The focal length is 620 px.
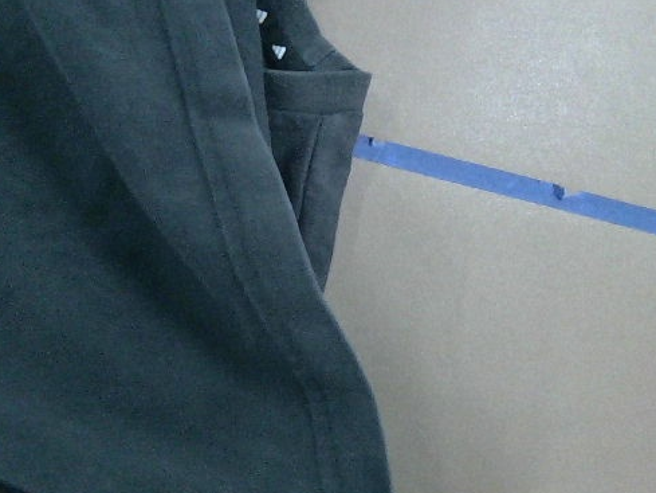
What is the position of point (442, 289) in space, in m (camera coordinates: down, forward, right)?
(0.016, 0.229, 0.042)

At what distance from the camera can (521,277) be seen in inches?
9.14

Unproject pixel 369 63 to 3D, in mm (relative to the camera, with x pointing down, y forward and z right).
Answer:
(-74, 247, 17)

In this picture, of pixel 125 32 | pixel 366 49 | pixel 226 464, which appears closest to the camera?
pixel 226 464

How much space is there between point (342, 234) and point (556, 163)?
91 millimetres

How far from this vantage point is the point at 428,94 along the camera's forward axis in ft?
0.808

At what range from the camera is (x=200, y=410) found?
8.12 inches

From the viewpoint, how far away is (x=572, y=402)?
22.2 cm

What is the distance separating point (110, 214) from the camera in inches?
8.65

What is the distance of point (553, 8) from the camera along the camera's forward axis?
0.262m

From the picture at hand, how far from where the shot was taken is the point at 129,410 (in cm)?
20.7

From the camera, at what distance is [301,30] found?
0.783 ft

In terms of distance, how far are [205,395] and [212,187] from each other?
6.9 centimetres

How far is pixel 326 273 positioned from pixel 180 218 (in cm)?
5.4

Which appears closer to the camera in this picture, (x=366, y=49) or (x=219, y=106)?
(x=219, y=106)

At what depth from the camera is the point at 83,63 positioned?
220mm

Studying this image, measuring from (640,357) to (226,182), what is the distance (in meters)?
0.164

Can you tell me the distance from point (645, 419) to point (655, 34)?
0.534 feet

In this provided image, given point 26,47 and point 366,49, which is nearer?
point 26,47

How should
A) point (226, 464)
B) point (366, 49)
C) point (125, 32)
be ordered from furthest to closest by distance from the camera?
point (366, 49) > point (125, 32) > point (226, 464)

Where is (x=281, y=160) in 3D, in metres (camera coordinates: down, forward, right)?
(-0.031, 0.226, -0.017)

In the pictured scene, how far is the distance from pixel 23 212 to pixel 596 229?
213mm

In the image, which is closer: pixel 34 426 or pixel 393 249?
pixel 34 426
